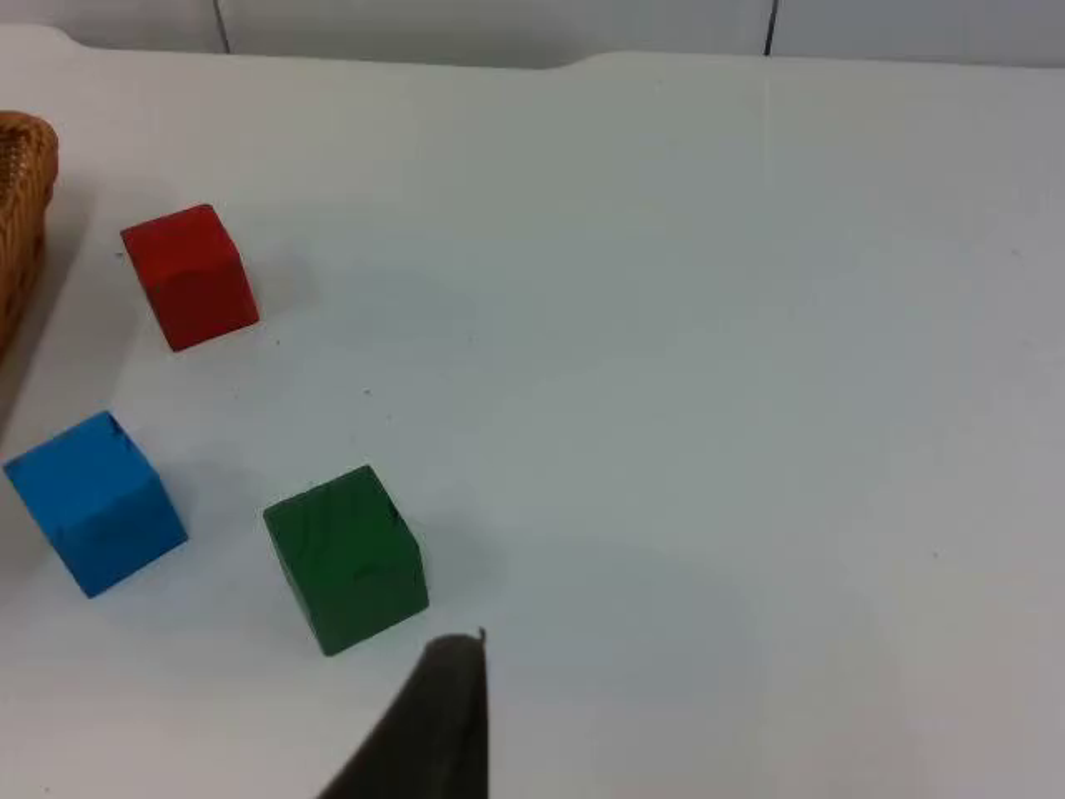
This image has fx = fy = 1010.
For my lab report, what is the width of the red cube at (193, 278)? 48 mm
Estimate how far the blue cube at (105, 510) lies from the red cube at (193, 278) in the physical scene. 145 mm
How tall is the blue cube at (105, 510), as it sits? 49 mm
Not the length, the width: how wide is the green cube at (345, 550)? 49 mm
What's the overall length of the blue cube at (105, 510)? 66 mm
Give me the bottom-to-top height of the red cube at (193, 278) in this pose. 50 mm
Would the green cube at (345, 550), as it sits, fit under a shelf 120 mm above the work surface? yes
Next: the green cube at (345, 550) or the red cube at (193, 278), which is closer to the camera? the green cube
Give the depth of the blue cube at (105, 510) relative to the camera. 417 mm
